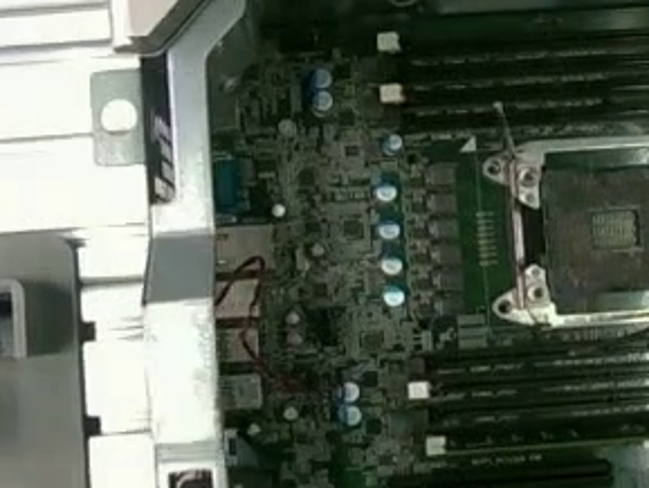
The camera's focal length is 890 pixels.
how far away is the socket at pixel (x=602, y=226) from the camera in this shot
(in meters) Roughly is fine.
I'd say 0.36 meters.
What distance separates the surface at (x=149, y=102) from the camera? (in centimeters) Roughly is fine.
The depth is 22 centimeters.
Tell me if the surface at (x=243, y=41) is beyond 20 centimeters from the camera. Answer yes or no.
yes
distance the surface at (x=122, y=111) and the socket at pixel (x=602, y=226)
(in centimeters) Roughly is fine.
Close to 21 centimeters.
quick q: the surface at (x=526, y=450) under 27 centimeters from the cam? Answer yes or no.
no
